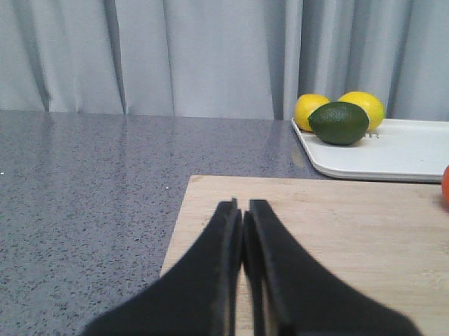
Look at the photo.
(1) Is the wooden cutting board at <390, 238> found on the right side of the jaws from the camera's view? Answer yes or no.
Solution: Yes
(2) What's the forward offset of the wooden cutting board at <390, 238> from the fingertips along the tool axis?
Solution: 14.6 cm
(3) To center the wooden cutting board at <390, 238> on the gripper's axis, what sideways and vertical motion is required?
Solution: 11.7 cm to the right, 10.1 cm down
